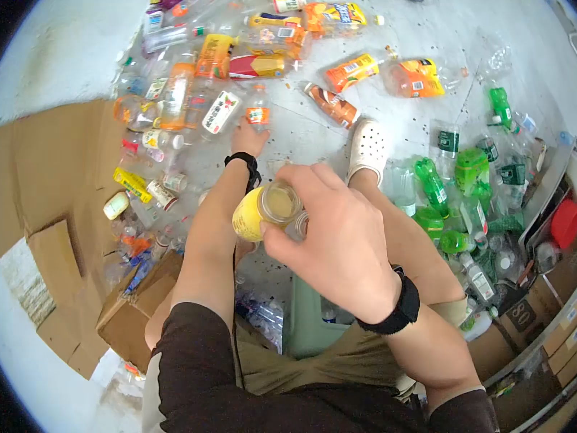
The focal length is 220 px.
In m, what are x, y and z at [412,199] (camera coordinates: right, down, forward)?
(0.339, -0.045, 0.539)

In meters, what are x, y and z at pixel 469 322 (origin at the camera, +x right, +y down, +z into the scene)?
(0.663, 0.406, 0.544)

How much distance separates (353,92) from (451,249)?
1.698ft

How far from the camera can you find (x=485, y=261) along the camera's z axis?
505 mm

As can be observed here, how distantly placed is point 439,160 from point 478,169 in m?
0.129

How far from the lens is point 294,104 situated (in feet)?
1.720

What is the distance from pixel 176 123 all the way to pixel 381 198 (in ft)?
1.698

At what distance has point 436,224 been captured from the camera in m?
0.527

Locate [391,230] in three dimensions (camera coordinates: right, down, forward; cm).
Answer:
(18.0, 2.5, 35.8)

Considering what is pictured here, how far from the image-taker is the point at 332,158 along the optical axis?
0.575m

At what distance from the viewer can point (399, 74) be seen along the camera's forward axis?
15.45 inches

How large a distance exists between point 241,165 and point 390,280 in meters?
0.334

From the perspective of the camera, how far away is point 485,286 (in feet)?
1.570

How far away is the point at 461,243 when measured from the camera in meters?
0.498

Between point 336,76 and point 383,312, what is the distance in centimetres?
48.6

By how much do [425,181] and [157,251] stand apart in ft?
3.035

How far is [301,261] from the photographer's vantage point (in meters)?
0.165

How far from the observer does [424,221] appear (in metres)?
0.533
